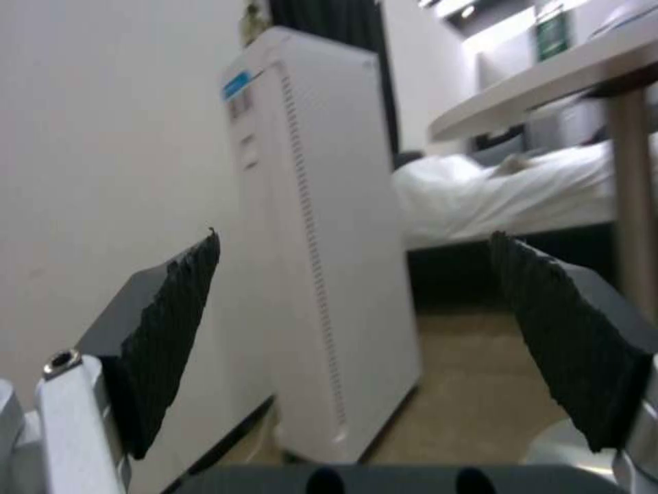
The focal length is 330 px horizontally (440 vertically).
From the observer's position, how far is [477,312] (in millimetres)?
1891

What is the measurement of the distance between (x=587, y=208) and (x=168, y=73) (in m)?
1.82

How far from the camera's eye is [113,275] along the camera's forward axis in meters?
1.04

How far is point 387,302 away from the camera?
3.827ft

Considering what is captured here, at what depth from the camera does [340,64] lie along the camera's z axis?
106.5cm

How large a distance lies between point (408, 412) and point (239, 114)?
998mm

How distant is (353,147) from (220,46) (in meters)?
0.77

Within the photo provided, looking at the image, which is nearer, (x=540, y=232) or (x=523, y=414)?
(x=523, y=414)

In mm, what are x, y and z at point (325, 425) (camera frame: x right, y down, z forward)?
(-14, 407, 1015)

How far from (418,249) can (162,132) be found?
1.42 meters

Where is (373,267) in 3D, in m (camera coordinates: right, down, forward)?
(0.149, 0.048, 1.122)

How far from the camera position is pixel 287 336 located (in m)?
1.06

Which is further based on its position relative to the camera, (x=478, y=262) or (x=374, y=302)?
(x=478, y=262)

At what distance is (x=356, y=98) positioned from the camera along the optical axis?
111.4 centimetres

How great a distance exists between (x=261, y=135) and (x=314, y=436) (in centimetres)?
72.0

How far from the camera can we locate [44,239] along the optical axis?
921 mm

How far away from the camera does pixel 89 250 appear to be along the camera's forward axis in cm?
99.9

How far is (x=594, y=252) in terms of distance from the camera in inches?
61.34

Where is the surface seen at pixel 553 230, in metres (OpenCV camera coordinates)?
(1.085, -0.064, 1.599)

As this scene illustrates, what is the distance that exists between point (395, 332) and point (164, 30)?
119.6cm

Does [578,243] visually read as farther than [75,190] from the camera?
Yes
